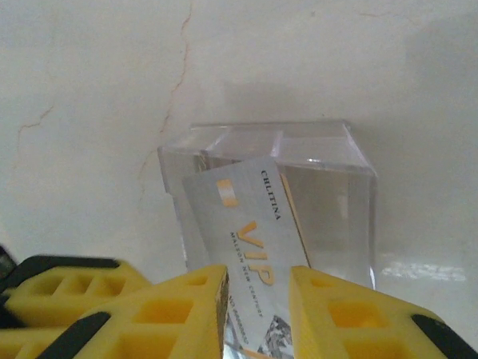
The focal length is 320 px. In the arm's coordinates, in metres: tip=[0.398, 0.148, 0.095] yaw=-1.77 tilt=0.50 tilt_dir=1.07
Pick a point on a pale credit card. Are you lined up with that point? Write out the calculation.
Pale credit card: at (238, 201)
Where the gripper would land: (285, 246)
Error right in the picture ≈ -0.019 m
Error up in the picture ≈ 0.013 m
Picture right, in the arm's axes = (cos(yaw), sin(yaw)) = (cos(-1.77), sin(-1.77)) = (-0.198, -0.980)
Picture up, in the arm's axes = (-sin(yaw), cos(yaw)) = (0.980, -0.198)
Move = error right · picture right + error up · picture up = -0.019 · (-0.198, -0.980) + 0.013 · (0.980, -0.198) = (0.017, 0.016) m
Goal = tip + move = (0.398, 0.148) + (0.017, 0.016) = (0.415, 0.164) m
Length of the move = √(0.017² + 0.016²) = 0.023 m
Lined up (within 0.02 m)? 0.023 ≥ 0.02, so no
